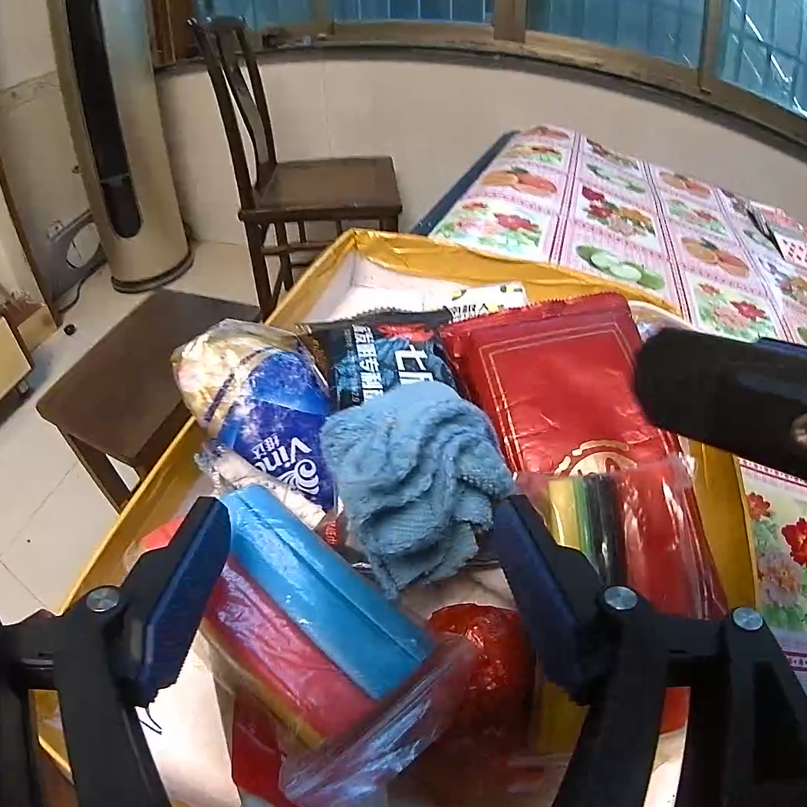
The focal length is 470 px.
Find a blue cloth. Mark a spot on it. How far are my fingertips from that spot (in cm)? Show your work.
Where the fingertips would meet: pixel (359, 502), depth ≈ 13.1 cm
Blue cloth: pixel (416, 463), depth ≈ 12.2 cm
Ahead = object depth - fingertip depth = 12.2 - 13.1 = -0.9 cm
Right of the fingertips ≈ 1.5 cm
Down from the fingertips ≈ -1.3 cm
Distance = sqrt(ahead^2 + right^2 + down^2) = sqrt((-0.9)^2 + 1.5^2 + (-1.3)^2) = 2.2 cm
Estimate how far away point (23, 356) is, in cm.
126.8
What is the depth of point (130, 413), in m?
0.65
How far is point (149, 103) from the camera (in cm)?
142.9
